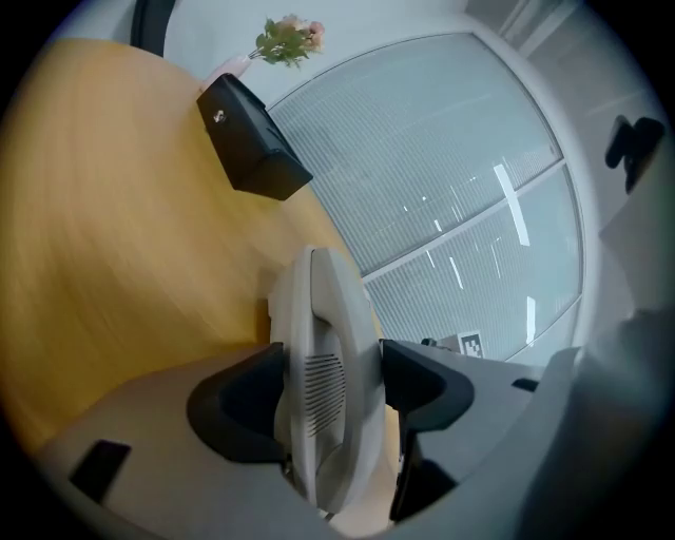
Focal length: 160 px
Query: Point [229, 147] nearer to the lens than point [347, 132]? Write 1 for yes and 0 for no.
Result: 1
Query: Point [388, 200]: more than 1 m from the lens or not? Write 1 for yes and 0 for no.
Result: 0
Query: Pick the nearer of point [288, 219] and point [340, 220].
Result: Point [288, 219].
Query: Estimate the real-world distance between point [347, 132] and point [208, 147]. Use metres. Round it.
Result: 0.72 m.
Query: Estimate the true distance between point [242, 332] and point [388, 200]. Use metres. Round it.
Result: 0.75 m.
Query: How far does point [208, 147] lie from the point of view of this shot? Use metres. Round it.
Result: 0.15 m.
